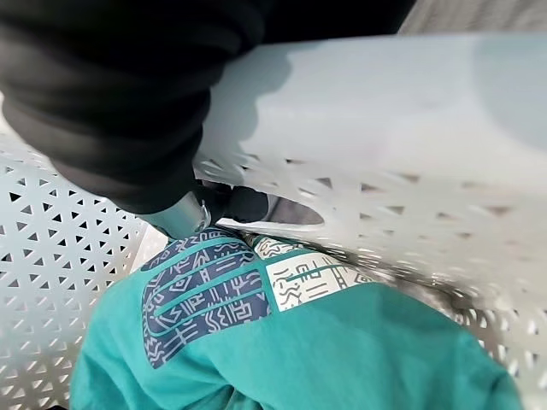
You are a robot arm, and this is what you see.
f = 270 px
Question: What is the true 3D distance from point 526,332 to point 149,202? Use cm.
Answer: I get 14.2 centimeters.

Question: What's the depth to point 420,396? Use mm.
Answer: About 86 millimeters.

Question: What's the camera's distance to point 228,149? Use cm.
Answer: Maybe 6.5 centimeters.

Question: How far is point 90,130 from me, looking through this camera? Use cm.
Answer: Looks like 4.9 centimeters.

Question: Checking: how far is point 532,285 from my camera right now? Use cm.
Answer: Somewhere near 7.9 centimeters.

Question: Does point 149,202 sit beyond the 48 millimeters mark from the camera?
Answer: Yes.

